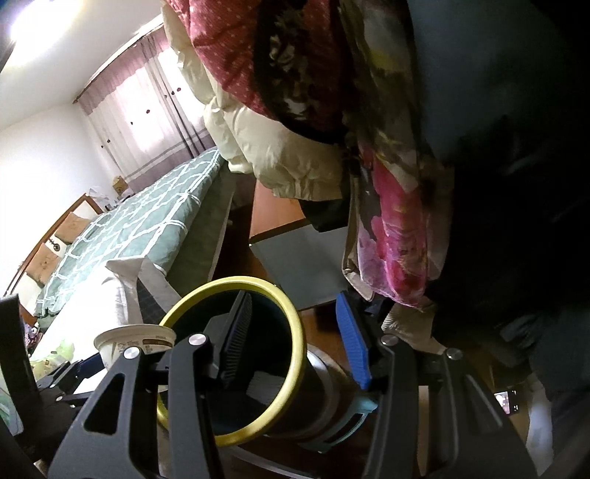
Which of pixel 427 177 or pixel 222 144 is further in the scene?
pixel 222 144

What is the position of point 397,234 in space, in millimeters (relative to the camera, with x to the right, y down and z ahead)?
(69, -4, 138)

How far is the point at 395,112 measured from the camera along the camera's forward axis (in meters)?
0.10

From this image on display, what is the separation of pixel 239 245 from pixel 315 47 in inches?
67.51

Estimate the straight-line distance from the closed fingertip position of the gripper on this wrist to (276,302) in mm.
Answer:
146

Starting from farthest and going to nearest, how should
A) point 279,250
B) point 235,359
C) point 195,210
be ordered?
point 195,210, point 279,250, point 235,359

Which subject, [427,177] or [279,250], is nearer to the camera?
[427,177]

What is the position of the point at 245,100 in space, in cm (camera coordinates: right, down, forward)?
(-3.5, -10.4, 14.3)

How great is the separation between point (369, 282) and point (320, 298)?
58.4 cm

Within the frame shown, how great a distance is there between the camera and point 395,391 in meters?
0.05

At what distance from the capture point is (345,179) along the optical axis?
239mm

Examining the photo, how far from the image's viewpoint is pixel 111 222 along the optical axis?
169.4 centimetres

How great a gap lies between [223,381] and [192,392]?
0.01 m

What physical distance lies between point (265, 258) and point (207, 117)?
0.45 m

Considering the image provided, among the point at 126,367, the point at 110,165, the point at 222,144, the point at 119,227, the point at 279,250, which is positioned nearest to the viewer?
the point at 126,367

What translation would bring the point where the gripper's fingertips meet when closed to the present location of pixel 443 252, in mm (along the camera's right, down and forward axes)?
(108, -28, 9)

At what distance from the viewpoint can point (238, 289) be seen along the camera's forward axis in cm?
31.0

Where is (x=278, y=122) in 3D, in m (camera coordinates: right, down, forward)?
(-0.013, -0.105, 0.181)

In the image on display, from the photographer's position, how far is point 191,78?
22.0 cm

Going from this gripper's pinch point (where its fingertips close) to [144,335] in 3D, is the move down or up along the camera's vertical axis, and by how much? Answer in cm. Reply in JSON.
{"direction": "down", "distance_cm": 4.9}

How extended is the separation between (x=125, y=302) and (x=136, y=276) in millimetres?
147

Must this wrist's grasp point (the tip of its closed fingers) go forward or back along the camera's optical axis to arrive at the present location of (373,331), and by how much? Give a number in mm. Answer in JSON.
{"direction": "back", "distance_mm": 47}

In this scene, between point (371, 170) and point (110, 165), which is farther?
point (110, 165)

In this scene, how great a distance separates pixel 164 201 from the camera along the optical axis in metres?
1.26

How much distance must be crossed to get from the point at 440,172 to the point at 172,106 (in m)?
3.13

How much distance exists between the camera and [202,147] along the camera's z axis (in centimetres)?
259.8

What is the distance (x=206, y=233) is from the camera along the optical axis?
3.986 feet
